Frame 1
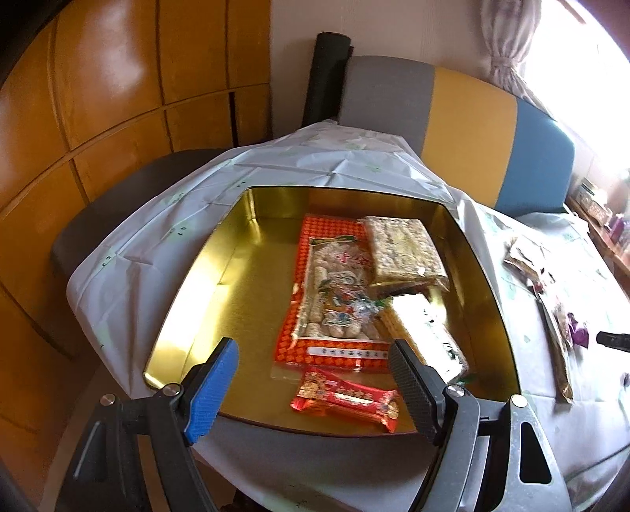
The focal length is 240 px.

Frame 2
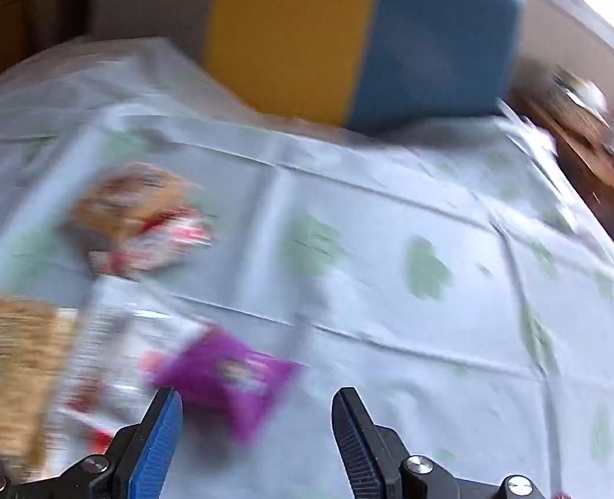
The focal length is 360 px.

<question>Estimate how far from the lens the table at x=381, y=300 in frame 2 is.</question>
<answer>255 millimetres</answer>
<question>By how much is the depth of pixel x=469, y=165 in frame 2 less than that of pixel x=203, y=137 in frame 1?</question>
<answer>142 millimetres</answer>
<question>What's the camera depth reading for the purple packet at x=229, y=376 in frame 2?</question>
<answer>163 millimetres</answer>
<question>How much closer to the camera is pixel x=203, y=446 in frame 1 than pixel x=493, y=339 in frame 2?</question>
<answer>114 millimetres</answer>
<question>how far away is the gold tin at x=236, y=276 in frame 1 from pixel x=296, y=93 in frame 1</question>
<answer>1307 millimetres</answer>
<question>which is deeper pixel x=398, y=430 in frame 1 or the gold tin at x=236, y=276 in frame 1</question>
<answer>the gold tin at x=236, y=276 in frame 1</answer>
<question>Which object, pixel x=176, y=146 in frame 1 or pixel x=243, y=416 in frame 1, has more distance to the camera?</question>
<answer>pixel x=176, y=146 in frame 1</answer>
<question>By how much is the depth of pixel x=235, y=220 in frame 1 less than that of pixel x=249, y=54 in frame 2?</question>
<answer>495 millimetres</answer>
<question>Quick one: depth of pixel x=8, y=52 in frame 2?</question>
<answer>841 millimetres</answer>
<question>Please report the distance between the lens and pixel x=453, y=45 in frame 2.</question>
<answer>711 millimetres</answer>
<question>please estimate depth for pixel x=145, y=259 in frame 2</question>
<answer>220 millimetres</answer>
